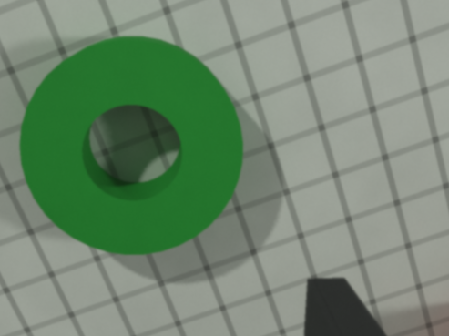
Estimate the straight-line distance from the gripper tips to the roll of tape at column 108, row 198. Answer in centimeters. 6 centimeters from the fingertips.
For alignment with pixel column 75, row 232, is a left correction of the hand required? Yep
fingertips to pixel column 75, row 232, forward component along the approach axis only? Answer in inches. 2 inches in the pointing direction.
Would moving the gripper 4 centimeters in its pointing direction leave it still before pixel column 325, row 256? Yep
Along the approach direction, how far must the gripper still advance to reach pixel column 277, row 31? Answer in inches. Approximately 3 inches.
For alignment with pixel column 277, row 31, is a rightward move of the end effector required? Yep
